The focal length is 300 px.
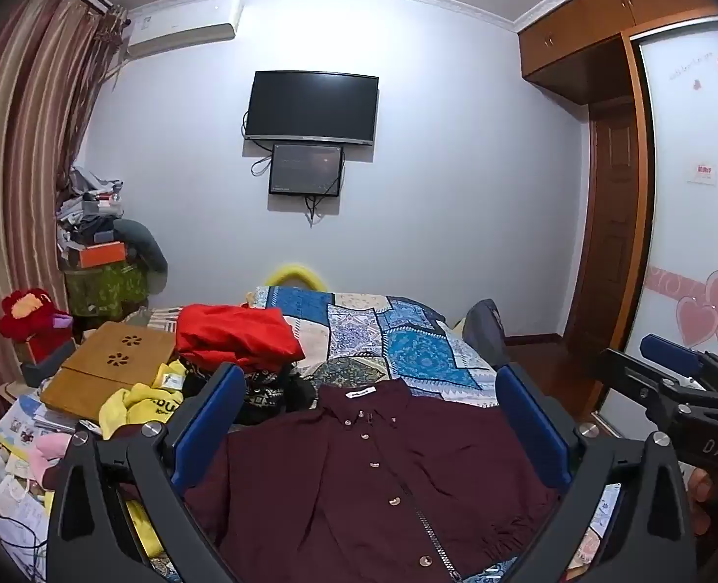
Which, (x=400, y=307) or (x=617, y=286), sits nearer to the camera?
(x=400, y=307)

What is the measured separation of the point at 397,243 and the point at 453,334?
0.810 meters

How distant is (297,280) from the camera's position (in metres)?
1.680

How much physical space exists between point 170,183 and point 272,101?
0.744 meters

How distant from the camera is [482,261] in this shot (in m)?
1.749

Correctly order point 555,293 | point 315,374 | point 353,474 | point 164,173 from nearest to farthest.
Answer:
point 353,474 → point 315,374 → point 164,173 → point 555,293

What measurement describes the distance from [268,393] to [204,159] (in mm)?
1450

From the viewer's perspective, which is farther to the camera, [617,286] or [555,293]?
[555,293]

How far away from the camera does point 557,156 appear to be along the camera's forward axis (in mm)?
1575

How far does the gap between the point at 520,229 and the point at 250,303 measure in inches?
65.55

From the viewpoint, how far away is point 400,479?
0.352 m

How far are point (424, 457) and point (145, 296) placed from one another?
1794mm

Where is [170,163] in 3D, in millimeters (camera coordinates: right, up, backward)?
(-1094, 726, -1367)

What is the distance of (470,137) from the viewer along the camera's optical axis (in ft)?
4.921

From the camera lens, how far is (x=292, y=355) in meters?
0.532

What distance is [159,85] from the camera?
1.182m

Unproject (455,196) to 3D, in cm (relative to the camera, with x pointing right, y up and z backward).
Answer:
(55.3, 54.6, -160.6)

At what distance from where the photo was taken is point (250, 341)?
1.653ft

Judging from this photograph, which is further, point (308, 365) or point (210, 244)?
point (210, 244)

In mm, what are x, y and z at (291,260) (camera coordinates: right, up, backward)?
(-380, 171, -1643)

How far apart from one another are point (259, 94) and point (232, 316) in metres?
1.313

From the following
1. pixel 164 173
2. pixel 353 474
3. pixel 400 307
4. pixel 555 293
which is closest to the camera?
pixel 353 474

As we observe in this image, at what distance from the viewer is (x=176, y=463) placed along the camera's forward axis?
0.219ft
